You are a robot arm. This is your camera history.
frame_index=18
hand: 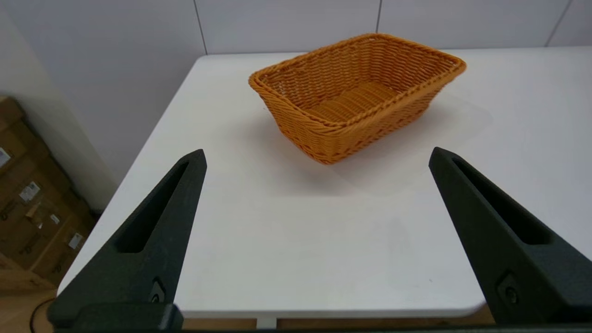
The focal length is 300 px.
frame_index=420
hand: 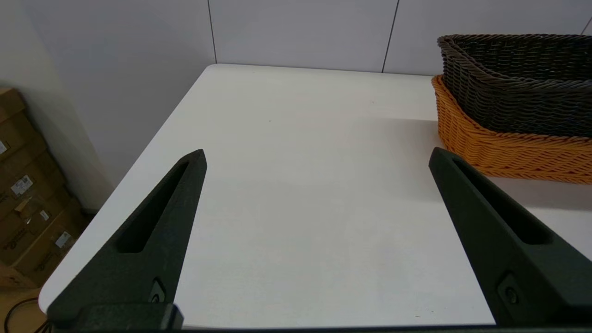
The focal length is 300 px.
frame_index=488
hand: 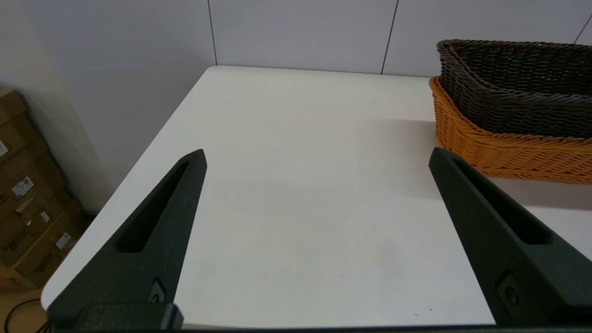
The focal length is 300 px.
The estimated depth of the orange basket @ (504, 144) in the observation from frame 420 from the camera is 38.8 centimeters.
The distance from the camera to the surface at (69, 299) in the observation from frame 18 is 6.3 centimeters.
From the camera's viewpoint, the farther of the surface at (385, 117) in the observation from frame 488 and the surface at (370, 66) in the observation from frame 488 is the surface at (370, 66) in the observation from frame 488.
